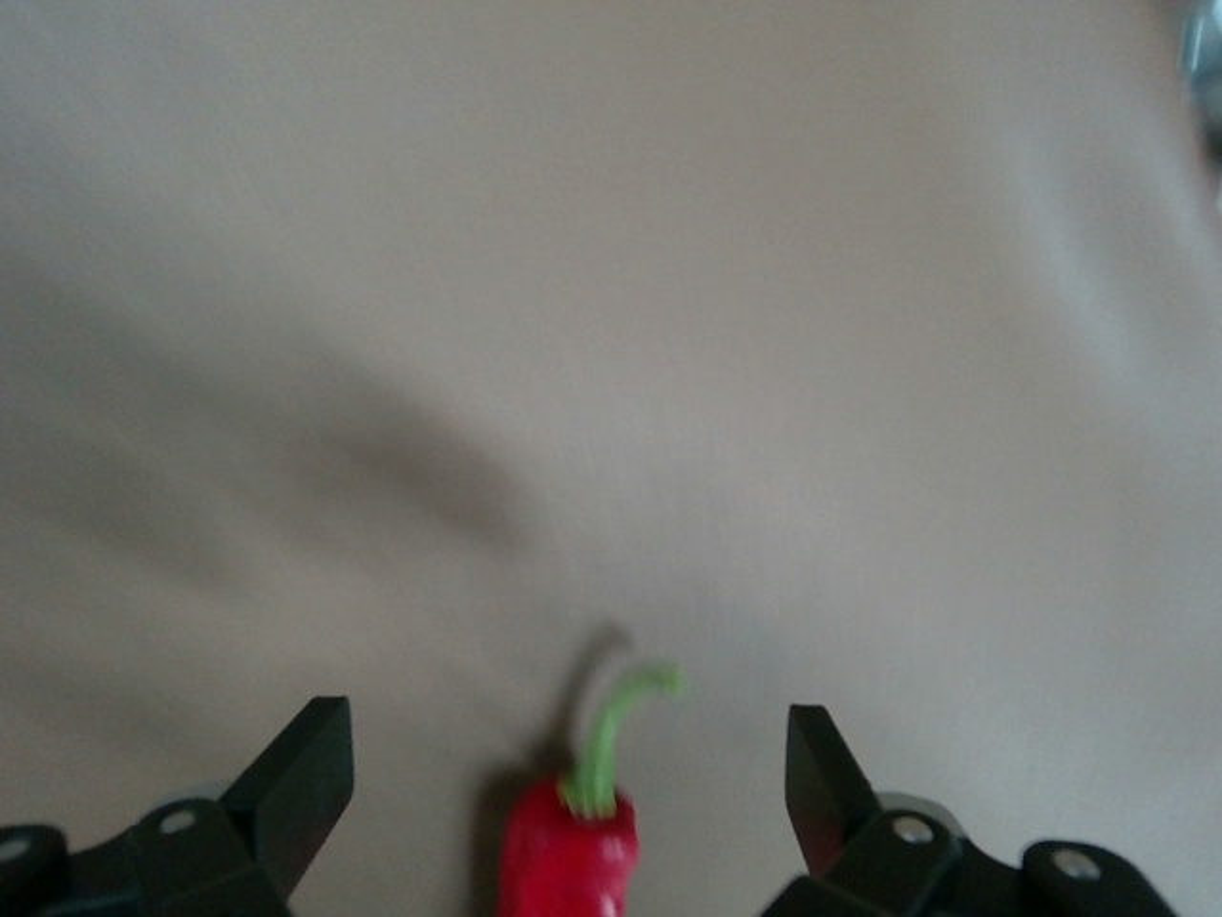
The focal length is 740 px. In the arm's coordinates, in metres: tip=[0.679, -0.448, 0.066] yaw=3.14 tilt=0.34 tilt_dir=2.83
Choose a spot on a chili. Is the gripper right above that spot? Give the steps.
Chili: at (569, 856)
Spot straight below the gripper: (514, 634)
Gap right in the picture ~ 0.007 m
Gap up in the picture ~ -0.058 m
Picture right, in the arm's axes = (cos(yaw), sin(yaw)) = (cos(3.14), sin(3.14)) = (-1.000, 0.002)
Picture up, in the arm's axes = (-sin(yaw), cos(yaw)) = (-0.002, -1.000)
Move = gap right * picture right + gap up * picture up = 0.007 * (-1.000, 0.002) + (-0.058) * (-0.002, -1.000) = (-0.007, 0.058) m
Goal = tip + move = (0.679, -0.448) + (-0.007, 0.058) = (0.672, -0.390) m
Length of the move = sqrt((-0.007)**2 + 0.058**2) = 0.058 m
Lined up (within 0.02 m)? 0.058 >= 0.02, so no
